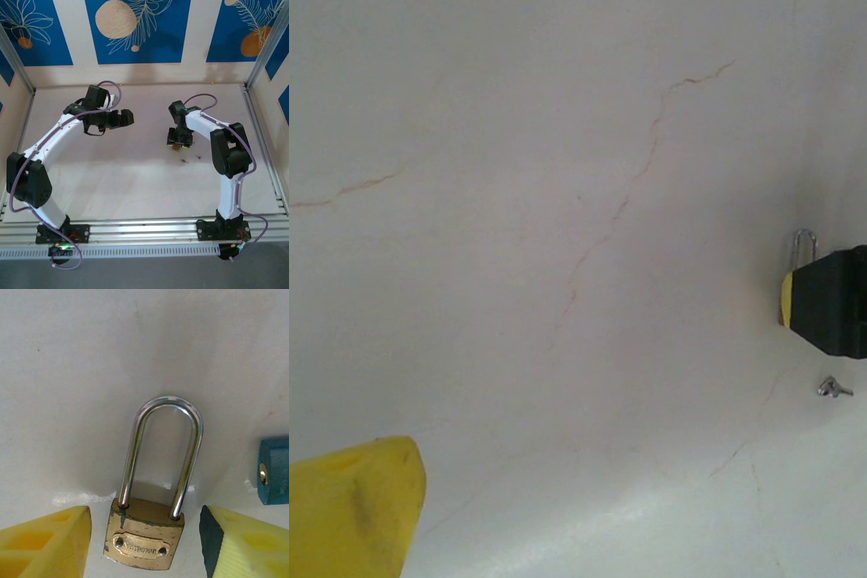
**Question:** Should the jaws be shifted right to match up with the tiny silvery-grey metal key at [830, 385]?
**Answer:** Yep

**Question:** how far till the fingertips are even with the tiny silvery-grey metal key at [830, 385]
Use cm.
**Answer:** Around 23.5 cm

